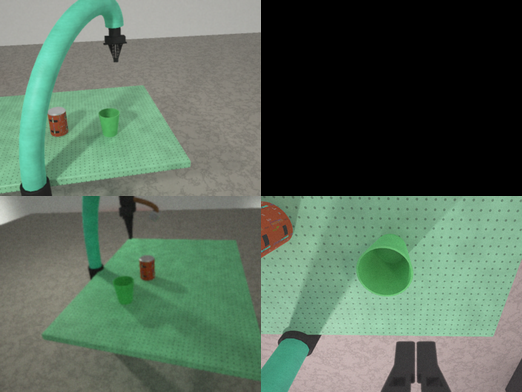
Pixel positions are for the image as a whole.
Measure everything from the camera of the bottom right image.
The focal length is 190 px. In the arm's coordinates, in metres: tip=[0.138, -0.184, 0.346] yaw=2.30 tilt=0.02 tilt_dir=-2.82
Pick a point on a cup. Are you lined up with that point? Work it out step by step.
Cup: pixel (386, 266)
Going straight down, the gripper lands at: (414, 214)
Gap right in the picture ≈ -0.057 m
Gap up in the picture ≈ -0.092 m
Picture right, in the arm's axes = (cos(yaw), sin(yaw)) = (cos(2.30), sin(2.30)) = (-0.666, 0.746)
Picture up, in the arm's axes = (-sin(yaw), cos(yaw)) = (-0.746, -0.666)
Move = gap right * picture right + gap up * picture up = -0.057 * (-0.666, 0.746) + (-0.092) * (-0.746, -0.666) = (0.107, 0.019) m
Target = tip + move = (0.138, -0.184) + (0.107, 0.019) = (0.245, -0.165) m
Length of the move = sqrt(0.107^2 + 0.019^2) = 0.109 m
Lined up (within 0.02 m)? 0.109 >= 0.02, so no
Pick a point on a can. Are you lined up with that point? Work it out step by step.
Can: pixel (262, 230)
Going straight down, the gripper lands at: (414, 214)
Gap right in the picture ≈ -0.223 m
Gap up in the picture ≈ -0.003 m
Picture right, in the arm's axes = (cos(yaw), sin(yaw)) = (cos(2.30), sin(2.30)) = (-0.666, 0.746)
Picture up, in the arm's axes = (-sin(yaw), cos(yaw)) = (-0.746, -0.666)
Move = gap right * picture right + gap up * picture up = -0.223 * (-0.666, 0.746) + (-0.003) * (-0.746, -0.666) = (0.151, -0.164) m
Target = tip + move = (0.138, -0.184) + (0.151, -0.164) = (0.289, -0.348) m
Length of the move = sqrt(0.151^2 + (-0.164)^2) = 0.223 m
Lined up (within 0.02 m)? 0.223 >= 0.02, so no
